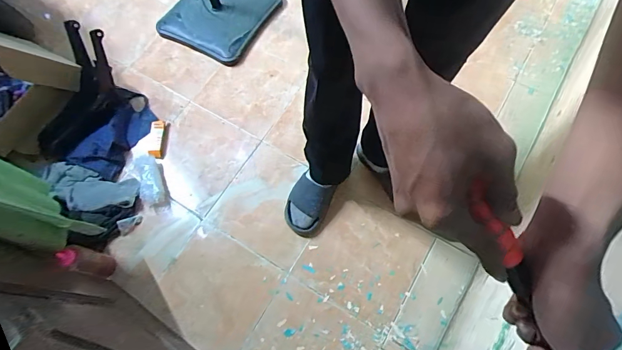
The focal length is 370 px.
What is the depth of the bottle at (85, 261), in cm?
93.5
